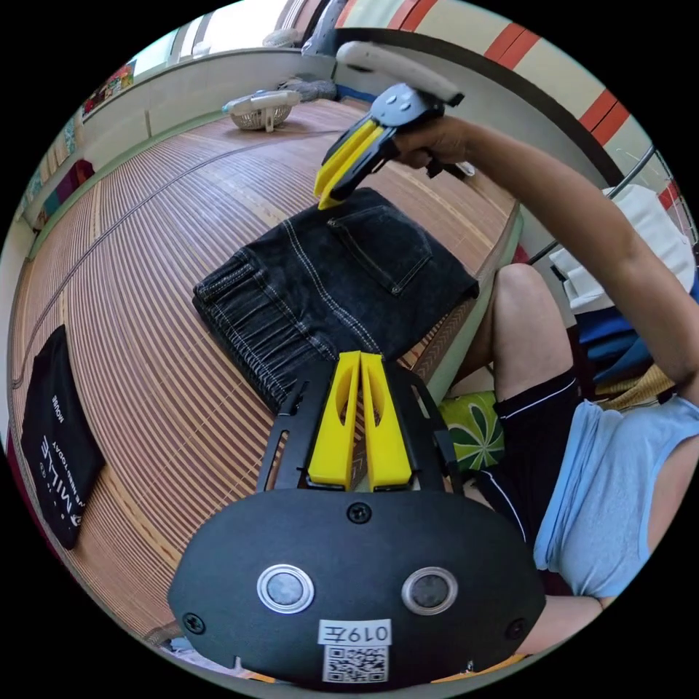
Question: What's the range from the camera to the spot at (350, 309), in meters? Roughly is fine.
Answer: ~0.27 m

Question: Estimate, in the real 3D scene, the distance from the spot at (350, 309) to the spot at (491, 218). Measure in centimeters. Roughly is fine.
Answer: ~80 cm

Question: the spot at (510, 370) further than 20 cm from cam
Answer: Yes

